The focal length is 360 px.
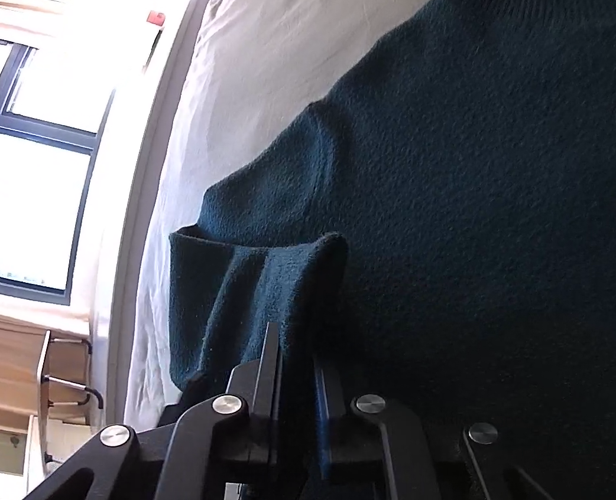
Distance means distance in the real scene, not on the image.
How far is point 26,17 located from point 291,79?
2605 mm

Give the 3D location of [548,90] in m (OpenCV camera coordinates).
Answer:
(0.099, -0.064, 0.115)

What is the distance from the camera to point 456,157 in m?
0.146

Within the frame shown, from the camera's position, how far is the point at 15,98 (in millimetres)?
1746

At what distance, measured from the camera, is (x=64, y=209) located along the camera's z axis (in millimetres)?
2071

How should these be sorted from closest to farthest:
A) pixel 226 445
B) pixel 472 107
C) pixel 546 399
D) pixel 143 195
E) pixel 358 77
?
1. pixel 226 445
2. pixel 546 399
3. pixel 472 107
4. pixel 358 77
5. pixel 143 195

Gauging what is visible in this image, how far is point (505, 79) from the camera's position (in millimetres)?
131

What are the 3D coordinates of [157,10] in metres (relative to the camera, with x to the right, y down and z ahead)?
(-0.978, -1.559, 1.858)

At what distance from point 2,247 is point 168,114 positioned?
1.682 metres

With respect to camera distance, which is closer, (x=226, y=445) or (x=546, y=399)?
(x=226, y=445)

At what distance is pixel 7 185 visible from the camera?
1.812 m

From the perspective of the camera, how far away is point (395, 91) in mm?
177

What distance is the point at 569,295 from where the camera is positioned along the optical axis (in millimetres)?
100

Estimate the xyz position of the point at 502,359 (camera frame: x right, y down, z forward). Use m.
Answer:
(0.071, 0.040, 0.116)

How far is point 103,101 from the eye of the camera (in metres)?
2.134

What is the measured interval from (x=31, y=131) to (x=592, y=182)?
2.774 metres

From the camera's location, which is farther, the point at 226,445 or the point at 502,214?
the point at 502,214

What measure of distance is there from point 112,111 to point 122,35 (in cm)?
54.8

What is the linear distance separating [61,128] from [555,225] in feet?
8.929

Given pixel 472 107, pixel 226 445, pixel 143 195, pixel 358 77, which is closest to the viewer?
pixel 226 445

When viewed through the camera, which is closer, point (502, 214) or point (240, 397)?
point (240, 397)

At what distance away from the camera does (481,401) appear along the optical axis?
0.119 meters

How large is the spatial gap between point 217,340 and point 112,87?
267.2 centimetres
